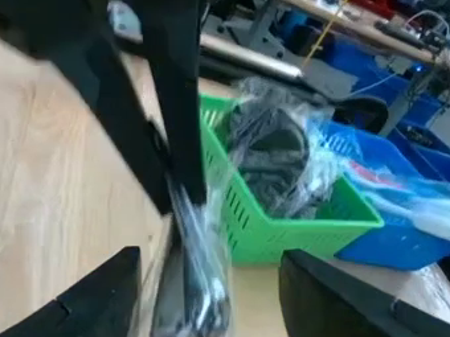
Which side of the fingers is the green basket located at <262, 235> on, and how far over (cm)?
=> 5.1 centimetres to the right
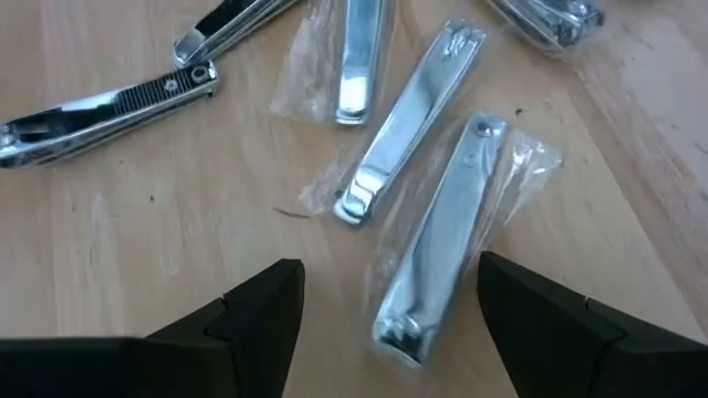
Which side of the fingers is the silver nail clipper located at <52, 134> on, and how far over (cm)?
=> 10.9 centimetres to the left
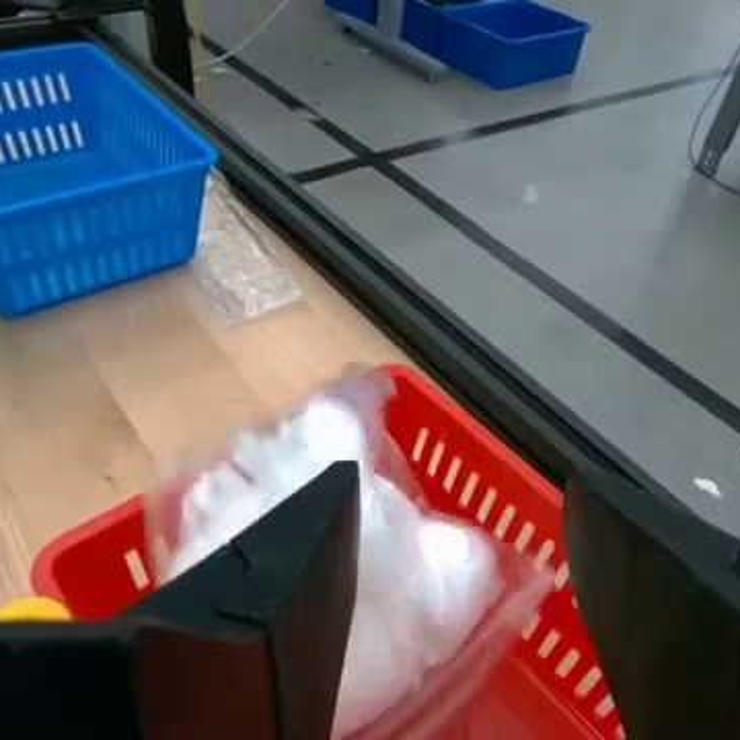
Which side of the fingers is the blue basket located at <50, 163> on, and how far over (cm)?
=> 20.3 centimetres to the left
